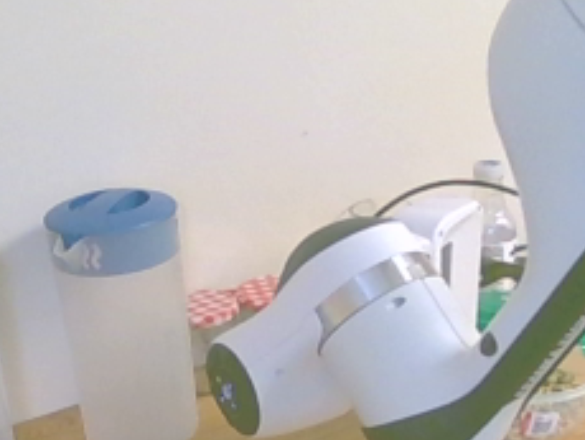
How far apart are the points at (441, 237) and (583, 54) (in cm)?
32.5
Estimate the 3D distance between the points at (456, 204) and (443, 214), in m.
0.020
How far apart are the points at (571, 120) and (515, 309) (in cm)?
11.7
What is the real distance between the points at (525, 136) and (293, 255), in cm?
21.6
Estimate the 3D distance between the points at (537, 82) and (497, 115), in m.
0.034
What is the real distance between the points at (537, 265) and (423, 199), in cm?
27.6
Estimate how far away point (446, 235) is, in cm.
77.7
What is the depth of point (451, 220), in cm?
76.8
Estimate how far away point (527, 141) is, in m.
0.493
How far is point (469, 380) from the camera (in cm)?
58.3
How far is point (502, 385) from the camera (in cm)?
56.7
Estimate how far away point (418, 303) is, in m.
0.623
